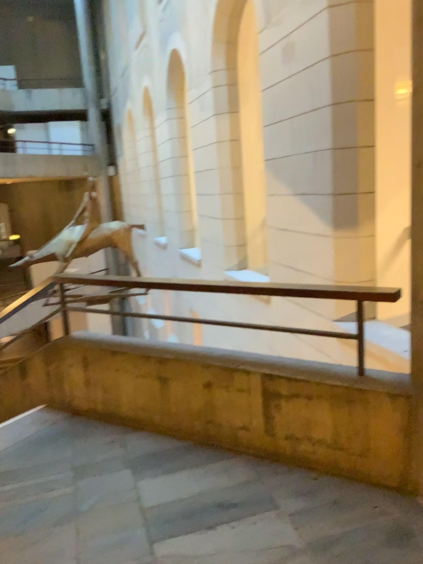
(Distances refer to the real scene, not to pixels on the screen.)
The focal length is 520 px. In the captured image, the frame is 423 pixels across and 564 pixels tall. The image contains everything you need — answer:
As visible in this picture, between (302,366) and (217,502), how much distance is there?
0.80 meters

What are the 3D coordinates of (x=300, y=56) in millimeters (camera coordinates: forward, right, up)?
(4746, 814, 2066)

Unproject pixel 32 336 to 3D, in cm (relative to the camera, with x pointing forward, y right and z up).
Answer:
(399, -138, -43)

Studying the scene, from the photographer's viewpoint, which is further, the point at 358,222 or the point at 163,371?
the point at 358,222

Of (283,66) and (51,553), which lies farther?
(283,66)

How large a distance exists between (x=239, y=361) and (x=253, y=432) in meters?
0.39

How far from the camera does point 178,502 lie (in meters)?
2.47

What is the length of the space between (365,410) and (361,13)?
3.44 meters

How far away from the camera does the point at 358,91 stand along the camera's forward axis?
443 cm

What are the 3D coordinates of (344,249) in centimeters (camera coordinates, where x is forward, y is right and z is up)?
(469, 121, 30)

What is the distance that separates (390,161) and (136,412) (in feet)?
10.5

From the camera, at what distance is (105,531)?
7.54 ft

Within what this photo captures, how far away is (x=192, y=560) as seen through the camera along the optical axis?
2.08 meters

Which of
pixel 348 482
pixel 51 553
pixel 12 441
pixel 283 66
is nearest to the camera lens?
pixel 51 553

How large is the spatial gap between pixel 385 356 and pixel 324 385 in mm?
1406

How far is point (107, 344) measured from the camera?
11.1ft

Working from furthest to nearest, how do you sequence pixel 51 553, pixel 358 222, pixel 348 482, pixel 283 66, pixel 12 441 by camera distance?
pixel 283 66
pixel 358 222
pixel 12 441
pixel 348 482
pixel 51 553

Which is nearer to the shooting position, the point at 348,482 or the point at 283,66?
the point at 348,482

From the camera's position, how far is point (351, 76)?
14.4 feet

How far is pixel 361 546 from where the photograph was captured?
2071mm

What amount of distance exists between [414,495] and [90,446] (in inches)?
71.4

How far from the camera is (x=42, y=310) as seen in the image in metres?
4.00

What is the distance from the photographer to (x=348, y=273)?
4733 mm
